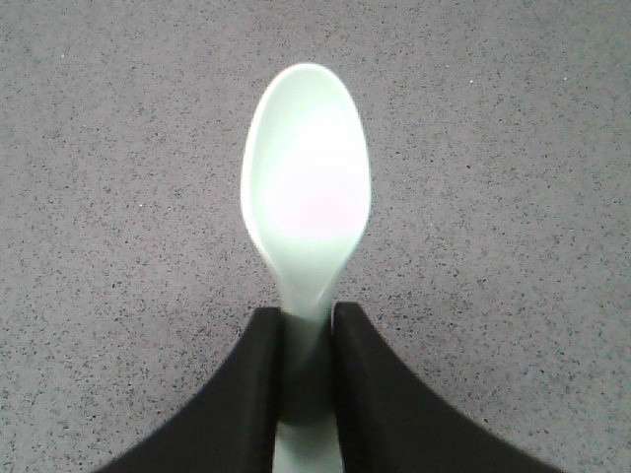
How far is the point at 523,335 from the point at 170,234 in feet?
0.968

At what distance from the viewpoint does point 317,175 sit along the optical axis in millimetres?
121

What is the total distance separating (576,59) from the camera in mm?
497

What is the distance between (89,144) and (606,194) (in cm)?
46.9

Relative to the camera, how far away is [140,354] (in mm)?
373

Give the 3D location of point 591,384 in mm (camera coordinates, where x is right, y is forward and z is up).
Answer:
(210, 359, -124)

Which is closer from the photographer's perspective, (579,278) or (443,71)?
(579,278)

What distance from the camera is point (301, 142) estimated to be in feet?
0.397

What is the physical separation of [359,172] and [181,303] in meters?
0.302

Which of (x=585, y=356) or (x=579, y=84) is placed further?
(x=579, y=84)

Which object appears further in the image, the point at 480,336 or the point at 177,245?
the point at 177,245

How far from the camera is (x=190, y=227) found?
0.420m

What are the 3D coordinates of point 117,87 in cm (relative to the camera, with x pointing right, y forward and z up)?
(-18.6, 48.9, 12.8)

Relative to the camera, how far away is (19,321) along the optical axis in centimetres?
38.6

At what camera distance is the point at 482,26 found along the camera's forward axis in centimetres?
52.0

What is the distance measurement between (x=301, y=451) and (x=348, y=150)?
0.074 m

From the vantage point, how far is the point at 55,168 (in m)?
0.447

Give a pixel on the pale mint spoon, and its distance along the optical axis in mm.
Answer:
(307, 163), 121 mm
